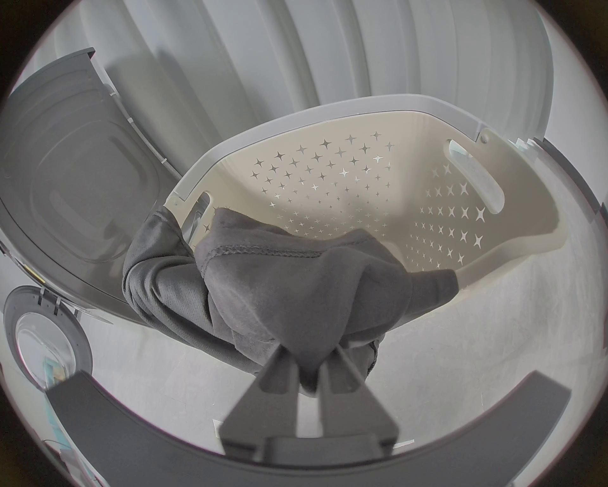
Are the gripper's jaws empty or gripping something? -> The jaws are gripping a piece of dark grey fabric.
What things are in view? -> Gripper, dark grey garment, pale basket, grey lid-like panel, ribbed pale backdrop
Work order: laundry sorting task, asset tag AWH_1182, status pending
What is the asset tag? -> The asset tag is AWH_1182.
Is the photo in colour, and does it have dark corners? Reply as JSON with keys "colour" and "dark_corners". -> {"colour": true, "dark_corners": true}
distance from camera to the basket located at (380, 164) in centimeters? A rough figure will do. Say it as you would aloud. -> twenty-five centimetres
